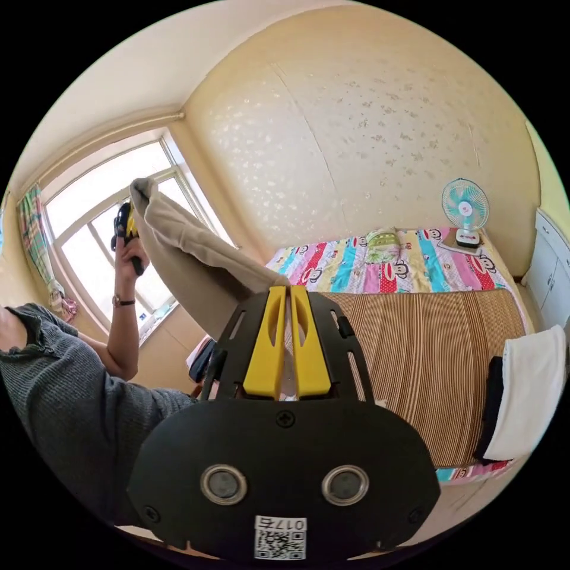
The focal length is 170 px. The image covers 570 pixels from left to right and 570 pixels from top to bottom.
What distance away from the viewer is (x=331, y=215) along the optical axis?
167.7 cm

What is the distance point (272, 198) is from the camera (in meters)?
1.874

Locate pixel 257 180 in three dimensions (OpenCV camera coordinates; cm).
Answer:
(-32.9, -137.2, 176.8)

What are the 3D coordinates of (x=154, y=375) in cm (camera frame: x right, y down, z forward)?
(-147.3, 95.0, 140.6)

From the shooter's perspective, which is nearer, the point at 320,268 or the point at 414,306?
the point at 414,306

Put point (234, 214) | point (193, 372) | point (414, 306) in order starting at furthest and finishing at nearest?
1. point (234, 214)
2. point (193, 372)
3. point (414, 306)

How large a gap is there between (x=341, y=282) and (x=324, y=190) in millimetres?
1000

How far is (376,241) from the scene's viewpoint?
1361 millimetres

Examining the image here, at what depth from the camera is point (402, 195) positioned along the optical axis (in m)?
1.140

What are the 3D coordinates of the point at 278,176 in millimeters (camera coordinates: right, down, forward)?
(-67, -1306, 1628)

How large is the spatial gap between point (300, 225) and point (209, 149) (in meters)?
1.694

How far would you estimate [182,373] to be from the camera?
163.1cm

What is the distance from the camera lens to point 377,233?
1.402 m

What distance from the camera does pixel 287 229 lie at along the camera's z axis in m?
2.099

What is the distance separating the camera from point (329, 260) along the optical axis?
1.615 m

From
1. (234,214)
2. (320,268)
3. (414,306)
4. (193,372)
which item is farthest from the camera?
(234,214)

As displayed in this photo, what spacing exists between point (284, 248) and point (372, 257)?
1.306m

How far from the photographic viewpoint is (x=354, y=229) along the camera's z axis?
1647mm

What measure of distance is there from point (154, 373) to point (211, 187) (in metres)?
2.480

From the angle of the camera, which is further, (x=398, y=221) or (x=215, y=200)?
(x=215, y=200)

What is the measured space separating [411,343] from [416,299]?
0.309 meters

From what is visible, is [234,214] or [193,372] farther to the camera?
[234,214]

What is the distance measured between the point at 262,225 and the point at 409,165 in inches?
75.90
